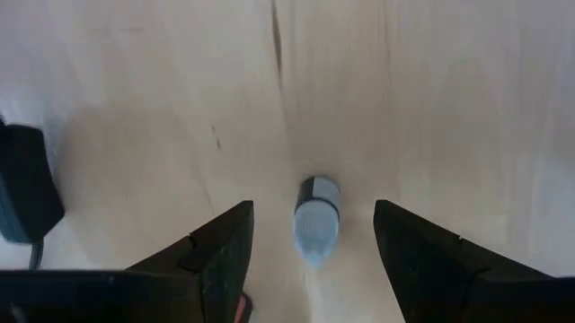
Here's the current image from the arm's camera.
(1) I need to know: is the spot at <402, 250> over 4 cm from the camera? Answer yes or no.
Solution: yes
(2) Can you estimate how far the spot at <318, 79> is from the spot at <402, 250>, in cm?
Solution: around 7.3 cm
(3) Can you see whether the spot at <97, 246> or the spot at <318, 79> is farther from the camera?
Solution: the spot at <97, 246>
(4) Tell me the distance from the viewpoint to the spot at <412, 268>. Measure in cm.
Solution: around 7.9 cm
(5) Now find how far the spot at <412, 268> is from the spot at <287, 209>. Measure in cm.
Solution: around 7.4 cm
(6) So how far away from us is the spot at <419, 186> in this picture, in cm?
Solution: around 12.9 cm
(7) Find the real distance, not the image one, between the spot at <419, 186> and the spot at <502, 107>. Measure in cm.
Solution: around 4.4 cm
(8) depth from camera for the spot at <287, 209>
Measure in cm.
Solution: around 14.4 cm
